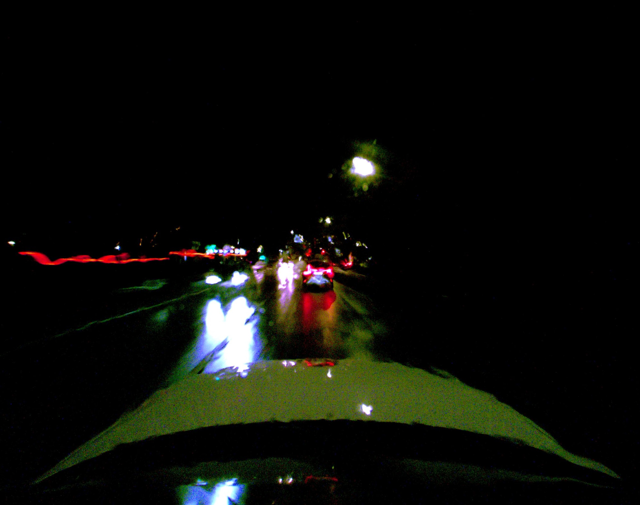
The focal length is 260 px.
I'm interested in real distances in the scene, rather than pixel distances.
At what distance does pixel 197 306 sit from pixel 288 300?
3.22 meters

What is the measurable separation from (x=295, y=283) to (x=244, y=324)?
23.4ft

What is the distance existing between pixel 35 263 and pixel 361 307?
495 inches

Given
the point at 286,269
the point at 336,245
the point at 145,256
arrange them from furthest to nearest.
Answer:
the point at 286,269 → the point at 336,245 → the point at 145,256

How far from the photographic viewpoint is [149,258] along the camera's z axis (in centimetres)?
2017

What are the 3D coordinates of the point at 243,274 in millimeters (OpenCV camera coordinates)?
(-3921, 1098, 13426)

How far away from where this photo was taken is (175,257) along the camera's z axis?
25.5 meters

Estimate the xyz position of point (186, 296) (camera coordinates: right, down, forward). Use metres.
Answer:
(-5.77, 1.88, 11.21)

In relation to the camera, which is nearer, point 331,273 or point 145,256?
point 331,273

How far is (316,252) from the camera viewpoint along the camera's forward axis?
35.7m

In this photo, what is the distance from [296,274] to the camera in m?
13.6

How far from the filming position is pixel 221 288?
1280 cm

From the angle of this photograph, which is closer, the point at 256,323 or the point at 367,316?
the point at 256,323

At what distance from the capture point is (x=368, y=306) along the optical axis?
900cm

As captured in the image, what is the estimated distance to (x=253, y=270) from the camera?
14.4 m

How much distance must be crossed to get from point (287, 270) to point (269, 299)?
122 ft

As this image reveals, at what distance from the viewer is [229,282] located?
12.9 meters

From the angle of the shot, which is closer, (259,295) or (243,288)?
(259,295)

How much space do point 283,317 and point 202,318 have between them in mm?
2145

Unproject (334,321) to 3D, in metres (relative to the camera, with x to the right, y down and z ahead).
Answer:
(0.37, 1.75, 6.73)

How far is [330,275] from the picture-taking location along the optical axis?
13.7 m

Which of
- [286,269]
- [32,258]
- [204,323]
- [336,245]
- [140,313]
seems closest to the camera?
[204,323]

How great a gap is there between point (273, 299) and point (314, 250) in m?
25.4
